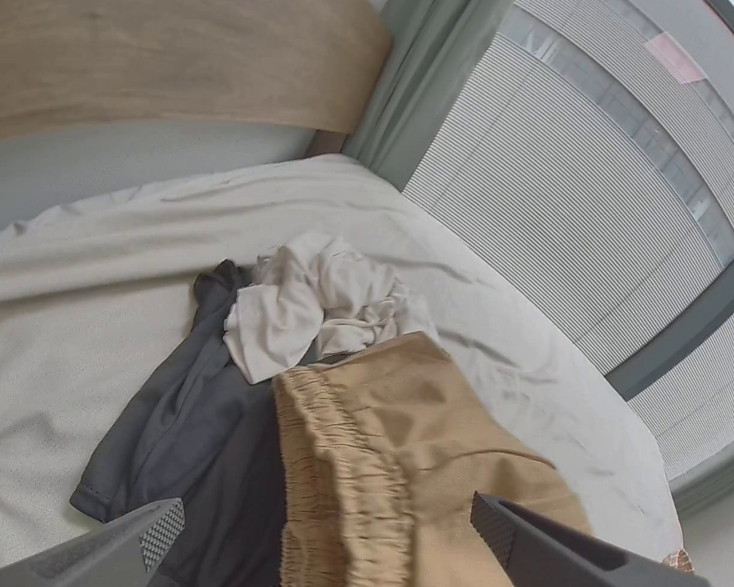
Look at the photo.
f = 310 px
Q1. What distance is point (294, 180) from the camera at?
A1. 27.5 inches.

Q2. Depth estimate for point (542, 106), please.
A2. 41.1 inches.

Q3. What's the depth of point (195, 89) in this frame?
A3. 16.2 inches.

